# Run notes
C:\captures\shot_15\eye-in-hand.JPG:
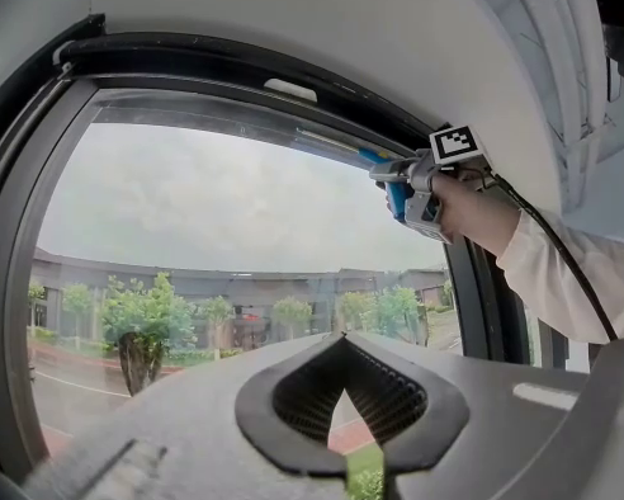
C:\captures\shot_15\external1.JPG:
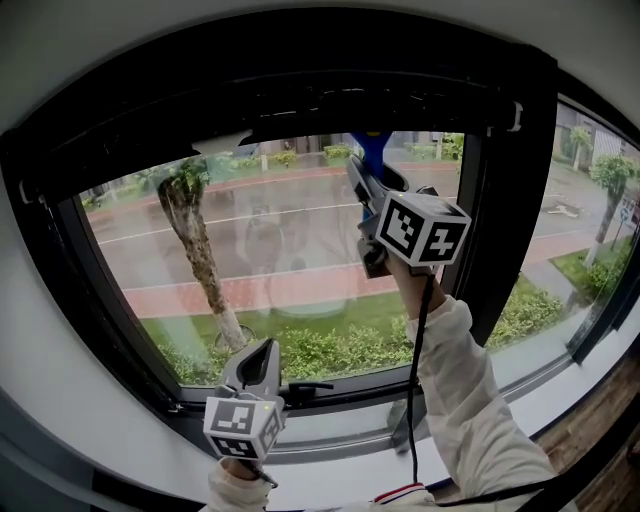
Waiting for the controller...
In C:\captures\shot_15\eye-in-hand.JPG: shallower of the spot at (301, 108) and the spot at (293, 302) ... The spot at (293, 302)
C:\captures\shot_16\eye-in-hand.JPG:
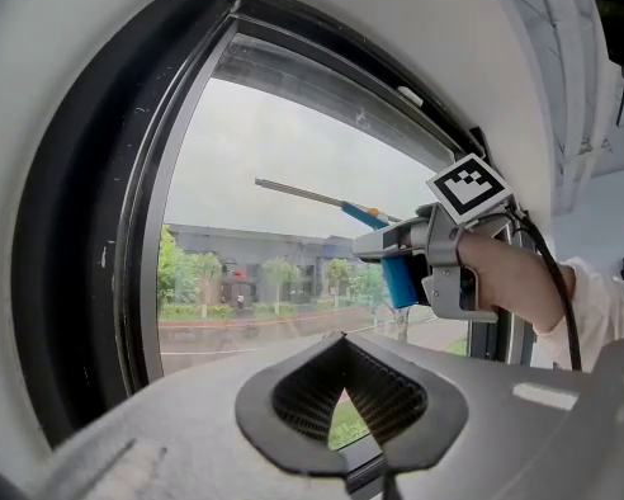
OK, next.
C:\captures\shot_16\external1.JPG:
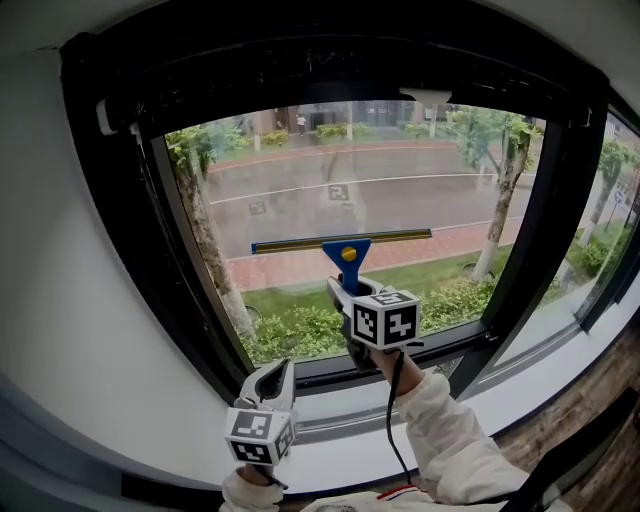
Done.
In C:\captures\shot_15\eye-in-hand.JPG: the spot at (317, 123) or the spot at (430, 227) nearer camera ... The spot at (430, 227)
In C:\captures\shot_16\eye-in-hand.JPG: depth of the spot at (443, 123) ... 37.4 cm
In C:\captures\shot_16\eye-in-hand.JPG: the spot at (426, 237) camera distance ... 16.1 cm
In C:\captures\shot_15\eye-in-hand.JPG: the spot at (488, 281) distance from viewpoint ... 29.1 cm
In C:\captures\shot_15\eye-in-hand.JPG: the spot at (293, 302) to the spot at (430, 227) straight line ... 21.6 cm
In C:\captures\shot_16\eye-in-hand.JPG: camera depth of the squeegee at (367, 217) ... 26.7 cm
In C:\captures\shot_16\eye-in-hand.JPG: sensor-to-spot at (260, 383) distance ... 6.3 cm
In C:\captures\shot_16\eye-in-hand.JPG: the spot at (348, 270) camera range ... 35.3 cm
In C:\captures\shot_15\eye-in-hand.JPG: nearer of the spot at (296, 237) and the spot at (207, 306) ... The spot at (207, 306)
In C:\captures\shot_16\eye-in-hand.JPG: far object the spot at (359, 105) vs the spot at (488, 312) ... The spot at (359, 105)
